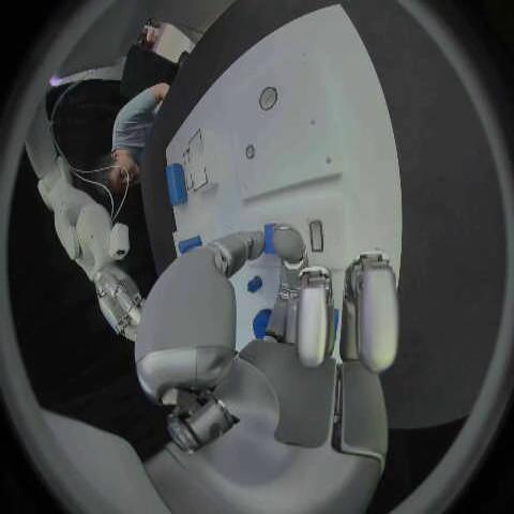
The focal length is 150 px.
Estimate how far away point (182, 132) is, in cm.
22.5
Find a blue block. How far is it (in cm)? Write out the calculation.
Pixel: (176, 177)
Edge pixels: (173, 164), (179, 203)
Size in the image = sqrt((179 - 173)^2 + (203 - 164)^2) = 39 px
True size ≈ 6.1 cm
Distance = focal length * true size / size in the image = 150 * 6.1 / 39 = 23.5 cm
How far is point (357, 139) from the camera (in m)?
0.090
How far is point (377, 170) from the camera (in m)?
0.087
